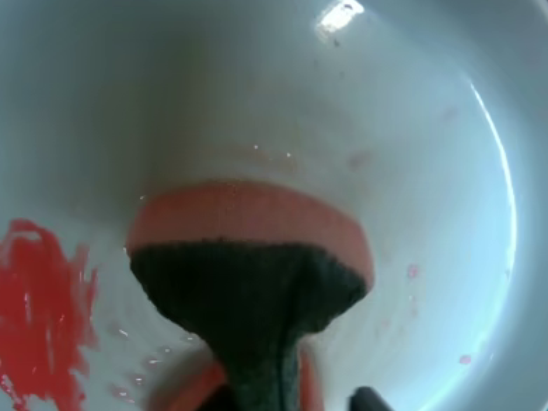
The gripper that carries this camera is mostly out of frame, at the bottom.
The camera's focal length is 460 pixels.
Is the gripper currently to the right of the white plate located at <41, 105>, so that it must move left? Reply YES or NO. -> YES
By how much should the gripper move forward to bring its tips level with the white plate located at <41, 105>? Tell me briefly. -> 28 mm forward.
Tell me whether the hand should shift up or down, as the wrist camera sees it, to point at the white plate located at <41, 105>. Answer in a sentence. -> Shift up.
